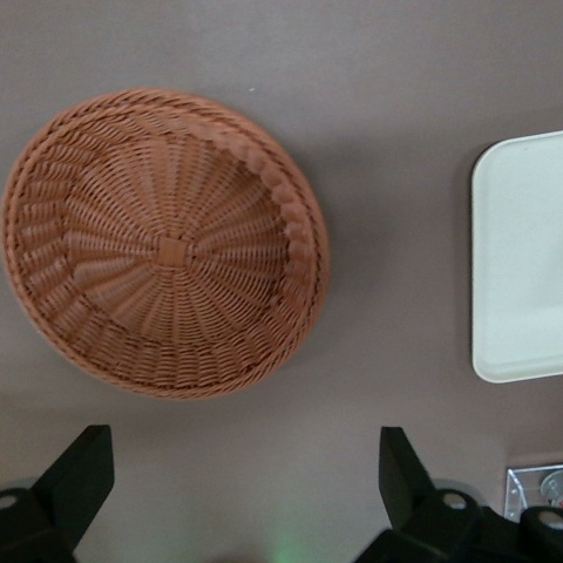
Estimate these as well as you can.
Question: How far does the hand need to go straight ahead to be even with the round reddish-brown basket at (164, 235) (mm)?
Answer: about 290 millimeters

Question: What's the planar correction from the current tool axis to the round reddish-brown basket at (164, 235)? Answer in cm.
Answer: left: 10.1 centimeters, up: 5.6 centimeters

